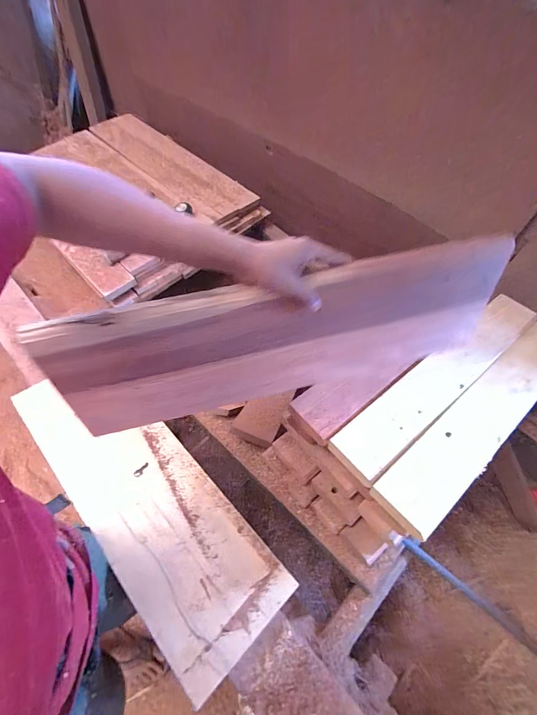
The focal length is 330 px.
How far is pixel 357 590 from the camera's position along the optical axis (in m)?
0.709

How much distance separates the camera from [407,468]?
0.623 m

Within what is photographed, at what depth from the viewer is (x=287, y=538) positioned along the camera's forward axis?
42.94 inches

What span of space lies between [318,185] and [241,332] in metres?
1.291

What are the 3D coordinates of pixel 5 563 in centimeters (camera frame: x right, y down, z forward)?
(-17.6, 13.8, 22.3)

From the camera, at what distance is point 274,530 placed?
1.106m

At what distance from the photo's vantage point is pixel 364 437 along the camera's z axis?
2.159 ft

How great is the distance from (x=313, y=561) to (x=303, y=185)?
59.42 inches

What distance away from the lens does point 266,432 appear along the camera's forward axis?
87.3cm

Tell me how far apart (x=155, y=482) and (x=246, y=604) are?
279 millimetres

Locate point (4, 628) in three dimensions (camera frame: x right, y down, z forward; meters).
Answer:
(-0.181, 0.187, 0.229)

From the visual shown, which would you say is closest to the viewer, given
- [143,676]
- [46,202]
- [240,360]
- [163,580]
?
[46,202]

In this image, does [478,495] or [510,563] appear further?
[478,495]

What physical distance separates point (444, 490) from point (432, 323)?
0.304 metres

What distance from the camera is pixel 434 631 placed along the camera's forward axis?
0.884m

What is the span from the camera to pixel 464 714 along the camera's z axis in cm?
81.6

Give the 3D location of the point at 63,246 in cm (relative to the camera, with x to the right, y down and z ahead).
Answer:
(-70.1, -38.2, 113.9)

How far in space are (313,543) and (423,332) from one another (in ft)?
2.693

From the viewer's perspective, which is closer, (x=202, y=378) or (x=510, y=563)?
(x=202, y=378)

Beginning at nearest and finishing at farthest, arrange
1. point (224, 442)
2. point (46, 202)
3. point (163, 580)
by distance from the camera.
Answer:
point (46, 202)
point (163, 580)
point (224, 442)

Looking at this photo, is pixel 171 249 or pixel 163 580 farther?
pixel 163 580

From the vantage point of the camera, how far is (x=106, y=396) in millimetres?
481

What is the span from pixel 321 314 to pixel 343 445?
291 millimetres
